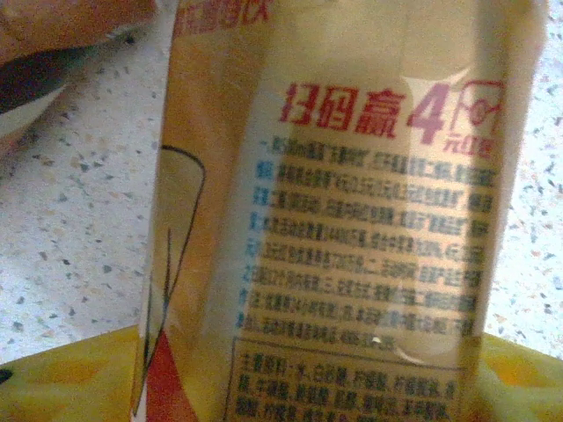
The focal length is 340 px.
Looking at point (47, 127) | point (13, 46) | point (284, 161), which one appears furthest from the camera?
point (47, 127)

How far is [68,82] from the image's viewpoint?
0.318 feet

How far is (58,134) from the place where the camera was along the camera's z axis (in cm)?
10.2

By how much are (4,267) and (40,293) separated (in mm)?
13

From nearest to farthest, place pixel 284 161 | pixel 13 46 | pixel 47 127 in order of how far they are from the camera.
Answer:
pixel 284 161 < pixel 13 46 < pixel 47 127

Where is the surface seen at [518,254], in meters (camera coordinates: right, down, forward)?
(0.077, 0.014, 0.110)

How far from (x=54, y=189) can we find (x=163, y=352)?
73mm

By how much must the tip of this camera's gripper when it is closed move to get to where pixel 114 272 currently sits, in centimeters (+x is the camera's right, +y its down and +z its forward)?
(-5.4, -1.5, 1.6)

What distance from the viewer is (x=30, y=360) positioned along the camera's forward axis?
6.7cm

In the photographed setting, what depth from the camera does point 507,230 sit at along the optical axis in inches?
4.28

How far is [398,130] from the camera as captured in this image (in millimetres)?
50

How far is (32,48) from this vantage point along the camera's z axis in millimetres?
81

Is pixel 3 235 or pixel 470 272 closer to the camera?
pixel 470 272

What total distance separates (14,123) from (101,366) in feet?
0.22

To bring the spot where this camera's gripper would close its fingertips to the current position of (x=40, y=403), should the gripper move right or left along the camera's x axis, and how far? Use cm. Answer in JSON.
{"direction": "left", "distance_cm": 4.2}

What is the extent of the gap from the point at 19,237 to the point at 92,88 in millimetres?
52

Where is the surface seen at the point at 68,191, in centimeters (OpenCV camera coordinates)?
(-6.6, -0.6, 10.5)

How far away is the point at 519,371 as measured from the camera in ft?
0.21

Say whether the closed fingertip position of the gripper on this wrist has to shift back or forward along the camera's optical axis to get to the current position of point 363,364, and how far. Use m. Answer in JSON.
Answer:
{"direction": "back", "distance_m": 0.041}

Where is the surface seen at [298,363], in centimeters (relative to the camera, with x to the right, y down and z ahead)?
(0.3, 2.4, 5.2)

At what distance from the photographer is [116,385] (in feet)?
0.20

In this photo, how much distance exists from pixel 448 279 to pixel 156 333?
0.05m

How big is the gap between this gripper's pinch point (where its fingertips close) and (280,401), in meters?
0.04

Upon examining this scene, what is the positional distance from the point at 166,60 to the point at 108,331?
8.8cm

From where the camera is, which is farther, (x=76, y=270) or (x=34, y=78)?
(x=76, y=270)

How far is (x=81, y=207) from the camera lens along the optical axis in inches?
4.15

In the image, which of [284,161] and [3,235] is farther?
[3,235]
